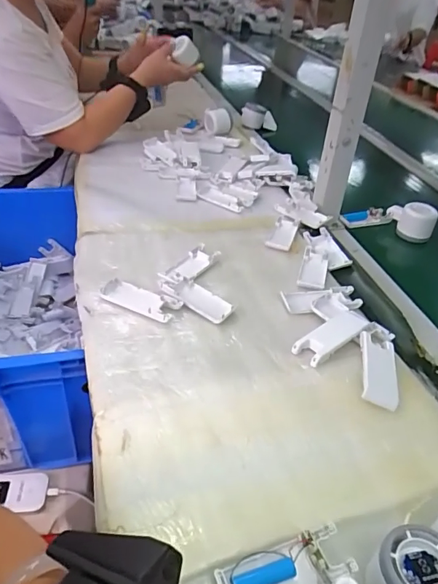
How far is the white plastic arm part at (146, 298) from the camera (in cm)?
59.3
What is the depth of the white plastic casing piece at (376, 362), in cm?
52.0
